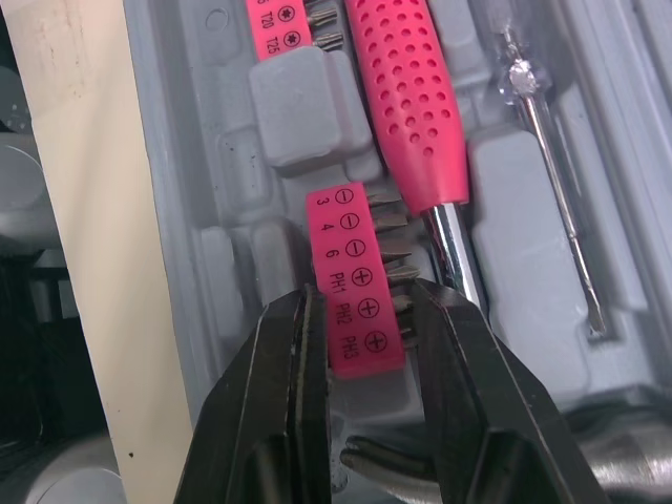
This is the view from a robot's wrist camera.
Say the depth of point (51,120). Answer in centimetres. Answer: 14.5 centimetres.
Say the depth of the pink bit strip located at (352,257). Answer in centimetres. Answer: 9.6 centimetres.
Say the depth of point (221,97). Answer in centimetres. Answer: 12.8 centimetres.
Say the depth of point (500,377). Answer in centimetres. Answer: 6.2 centimetres.
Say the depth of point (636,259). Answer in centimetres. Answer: 9.4 centimetres.
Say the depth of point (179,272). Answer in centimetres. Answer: 10.9 centimetres.
